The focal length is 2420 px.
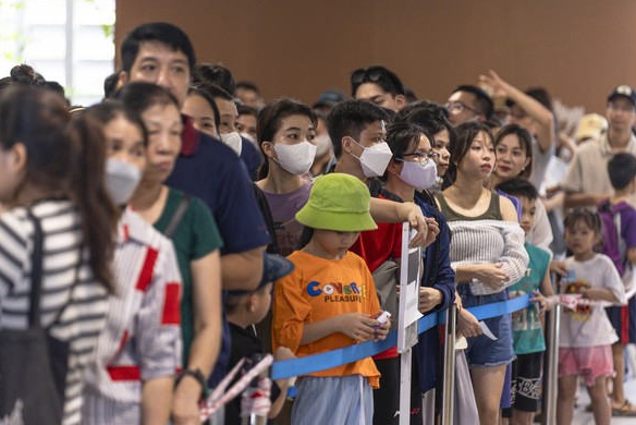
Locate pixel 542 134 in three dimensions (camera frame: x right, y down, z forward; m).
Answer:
(1.50, -0.52, 16.18)

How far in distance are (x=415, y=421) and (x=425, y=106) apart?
107 inches

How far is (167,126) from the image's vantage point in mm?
6007

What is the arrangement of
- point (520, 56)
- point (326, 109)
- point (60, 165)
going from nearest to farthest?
point (60, 165) < point (326, 109) < point (520, 56)

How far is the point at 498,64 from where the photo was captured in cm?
2234

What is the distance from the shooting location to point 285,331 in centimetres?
866

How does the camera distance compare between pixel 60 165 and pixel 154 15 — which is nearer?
pixel 60 165

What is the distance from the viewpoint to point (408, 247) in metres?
8.92

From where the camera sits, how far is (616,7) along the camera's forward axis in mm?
21890

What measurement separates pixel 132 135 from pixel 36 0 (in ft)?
67.7

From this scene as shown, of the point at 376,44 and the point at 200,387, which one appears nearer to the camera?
the point at 200,387

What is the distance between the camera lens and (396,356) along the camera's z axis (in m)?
9.92

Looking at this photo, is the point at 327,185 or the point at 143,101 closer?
the point at 143,101

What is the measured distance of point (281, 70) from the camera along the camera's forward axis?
2274 centimetres

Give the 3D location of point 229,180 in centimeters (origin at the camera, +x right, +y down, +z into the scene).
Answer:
(-23, -8, 637)

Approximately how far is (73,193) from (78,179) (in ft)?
0.12

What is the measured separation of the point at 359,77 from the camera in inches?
548

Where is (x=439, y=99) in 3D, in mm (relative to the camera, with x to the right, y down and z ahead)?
(1127, -1046, 22463)

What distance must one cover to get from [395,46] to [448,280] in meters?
12.5

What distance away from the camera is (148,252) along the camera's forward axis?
5.60 m

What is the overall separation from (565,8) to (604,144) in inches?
119

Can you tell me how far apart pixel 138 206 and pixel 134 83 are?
320mm

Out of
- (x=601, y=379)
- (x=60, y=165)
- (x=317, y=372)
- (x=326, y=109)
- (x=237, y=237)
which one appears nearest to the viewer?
(x=60, y=165)
